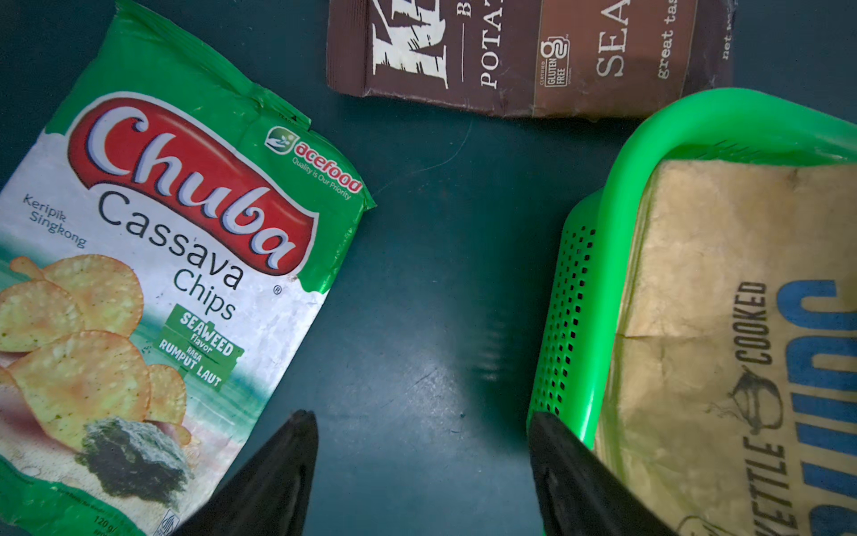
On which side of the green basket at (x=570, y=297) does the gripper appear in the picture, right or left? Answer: left
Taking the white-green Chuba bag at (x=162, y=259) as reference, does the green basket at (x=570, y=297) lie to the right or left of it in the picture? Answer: right
